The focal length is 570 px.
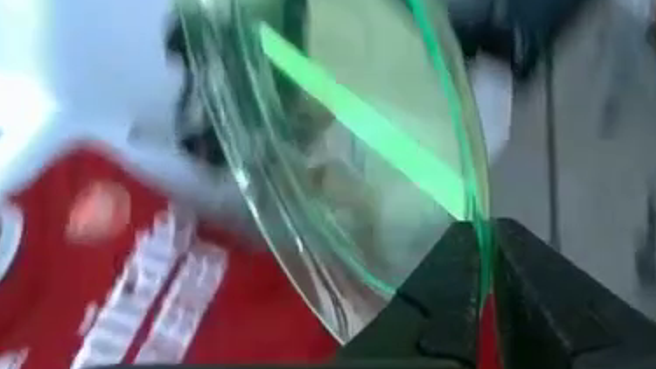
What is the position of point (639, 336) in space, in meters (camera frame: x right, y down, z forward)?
(0.034, 0.017, 0.059)

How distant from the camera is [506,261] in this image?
3.28 inches

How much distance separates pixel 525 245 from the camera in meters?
0.087

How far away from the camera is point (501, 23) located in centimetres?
77.3

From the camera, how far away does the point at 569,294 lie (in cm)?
7.0

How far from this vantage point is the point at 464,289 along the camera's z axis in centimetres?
7.3

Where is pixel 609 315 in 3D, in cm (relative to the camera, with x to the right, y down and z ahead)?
(3.3, 1.6, 6.4)

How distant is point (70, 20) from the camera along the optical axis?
3.107 metres

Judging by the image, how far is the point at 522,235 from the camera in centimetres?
9.2

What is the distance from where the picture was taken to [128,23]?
10.197 ft

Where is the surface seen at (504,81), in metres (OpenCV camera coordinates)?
(0.264, -0.154, 0.814)

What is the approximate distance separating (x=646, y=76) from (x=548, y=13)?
295 millimetres

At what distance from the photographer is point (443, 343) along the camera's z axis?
0.200ft
